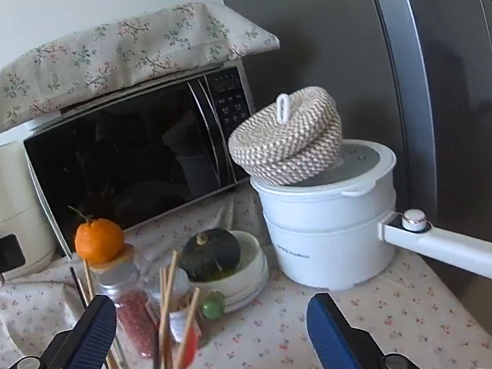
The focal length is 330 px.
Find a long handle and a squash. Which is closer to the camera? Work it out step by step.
Long handle: at (447, 247), depth: about 33.4 cm
Squash: at (212, 254), depth: about 50.8 cm
Comparison: 33.4 < 50.8
Closer: long handle
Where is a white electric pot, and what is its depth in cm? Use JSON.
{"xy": [335, 227], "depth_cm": 42.3}
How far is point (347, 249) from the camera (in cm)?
43.6
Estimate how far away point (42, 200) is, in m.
0.56
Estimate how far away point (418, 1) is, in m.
0.37
